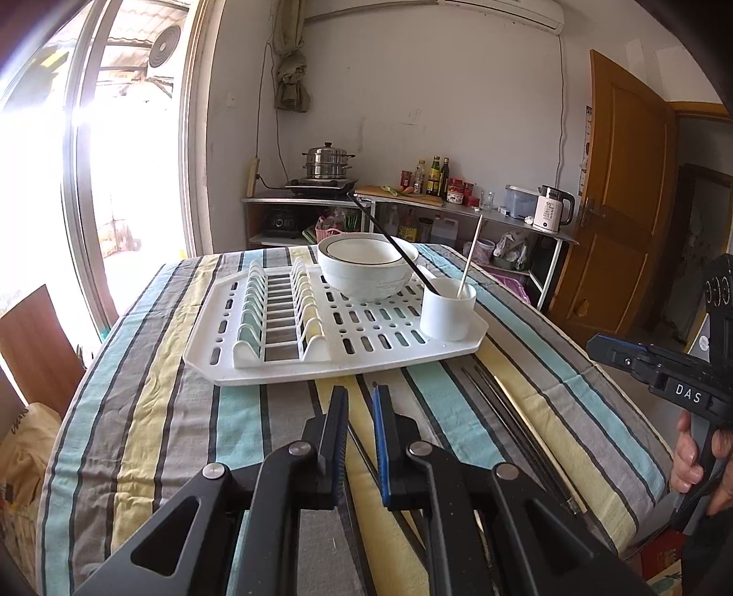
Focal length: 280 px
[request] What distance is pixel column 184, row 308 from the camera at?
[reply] The camera is 0.39 metres from pixel column 184, row 308.
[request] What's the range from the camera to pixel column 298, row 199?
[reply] The depth is 1.33 metres.
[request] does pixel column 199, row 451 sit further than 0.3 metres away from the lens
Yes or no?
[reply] no
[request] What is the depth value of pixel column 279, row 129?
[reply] Close to 1.54 metres.
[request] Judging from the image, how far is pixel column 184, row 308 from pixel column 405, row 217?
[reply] I get 1.45 metres.
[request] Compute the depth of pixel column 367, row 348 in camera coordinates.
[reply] It's 0.33 metres away.
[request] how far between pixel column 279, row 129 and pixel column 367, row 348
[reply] I'd say 1.89 metres.
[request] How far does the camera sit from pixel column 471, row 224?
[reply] 1.63 metres from the camera.
